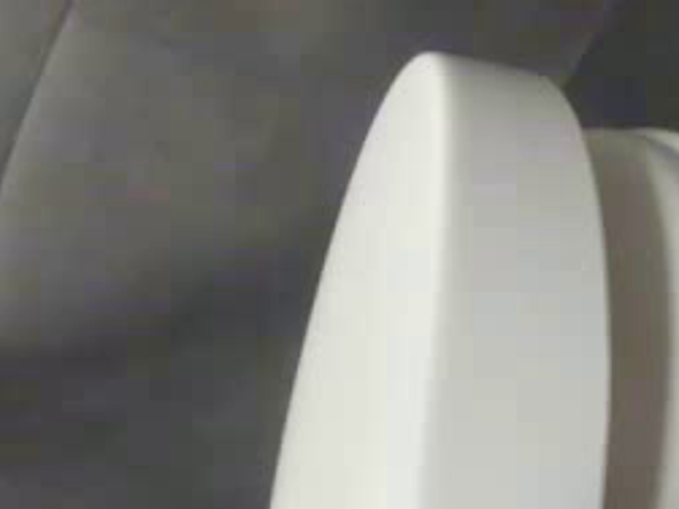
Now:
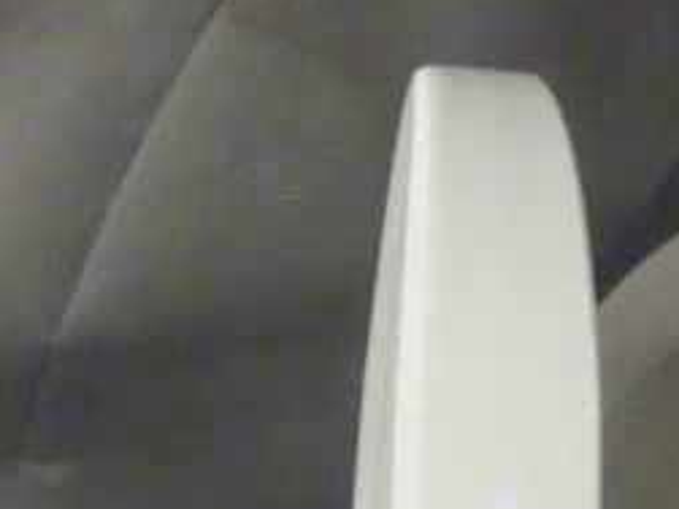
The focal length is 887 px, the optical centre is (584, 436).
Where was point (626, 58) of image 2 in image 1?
[488, 15]
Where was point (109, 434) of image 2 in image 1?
[24, 446]
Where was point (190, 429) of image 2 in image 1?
[101, 433]
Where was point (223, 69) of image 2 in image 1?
[81, 70]
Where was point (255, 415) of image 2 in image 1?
[162, 414]
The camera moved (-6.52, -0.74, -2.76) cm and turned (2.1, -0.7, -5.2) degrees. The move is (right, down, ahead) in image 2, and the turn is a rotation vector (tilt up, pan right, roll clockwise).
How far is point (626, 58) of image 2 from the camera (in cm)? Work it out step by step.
Same point in image 1: (488, 15)
Lens distortion: too large to triangulate
Depth ≈ 61.6 cm
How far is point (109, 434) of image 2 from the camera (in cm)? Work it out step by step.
Same point in image 1: (24, 446)
Lens distortion: too large to triangulate
Depth ≈ 71.0 cm
